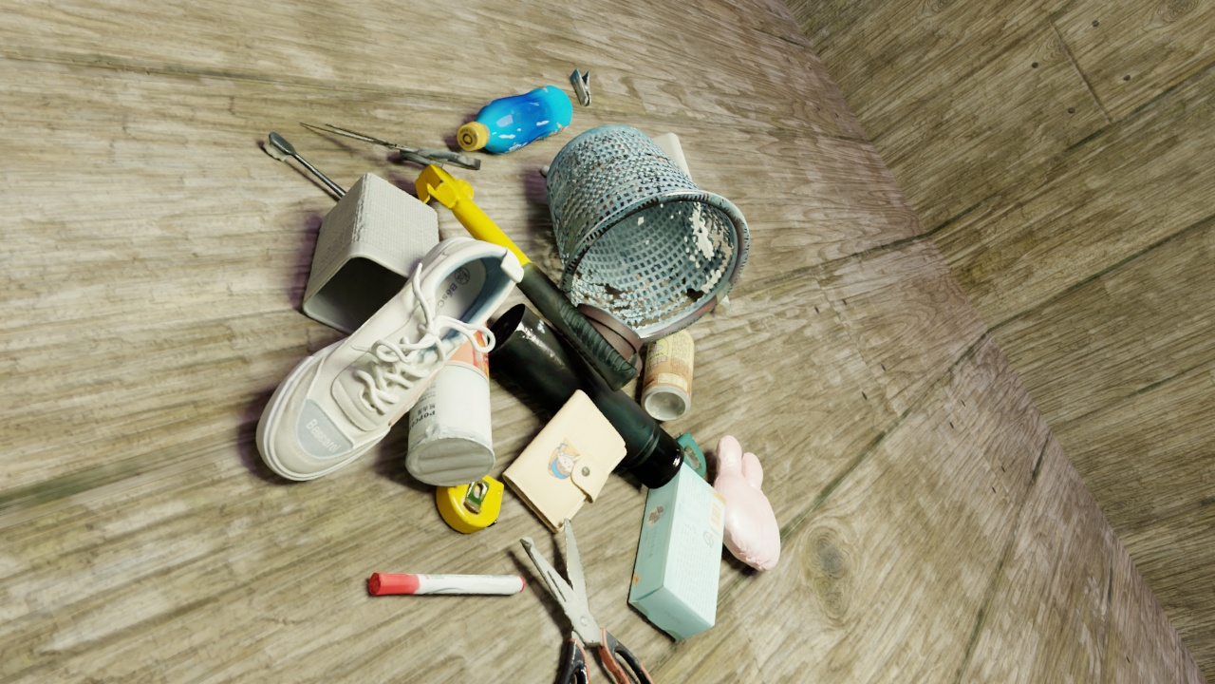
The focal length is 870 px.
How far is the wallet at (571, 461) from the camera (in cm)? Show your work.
Edges: (608, 419), (530, 507)
True span across the line of sight: about 11.1 cm
Span in the image = sqrt((608 - 530)^2 + (507 - 419)^2) = 118 px
Depth = focal length * true span / span in the image = 870 * 11.1 / 118 = 81.8 cm
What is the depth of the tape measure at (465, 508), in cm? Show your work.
Edges: (435, 501), (502, 501)
True span across the line of sight: about 5.7 cm
Span in the image = 502 - 435 = 67 px
Depth = focal length * true span / span in the image = 870 * 5.7 / 67 = 74.0 cm
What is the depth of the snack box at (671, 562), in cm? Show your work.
Edges: (689, 465), (667, 634)
True span across the line of sight: about 17.6 cm
Span in the image = sqrt((689 - 667)^2 + (634 - 465)^2) = 170 px
Depth = focal length * true span / span in the image = 870 * 17.6 / 170 = 90.1 cm
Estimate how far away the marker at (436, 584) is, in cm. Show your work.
Edges: (367, 583), (525, 583)
True span across the line of sight: about 12.6 cm
Span in the image = 525 - 367 = 158 px
Depth = focal length * true span / span in the image = 870 * 12.6 / 158 = 69.4 cm
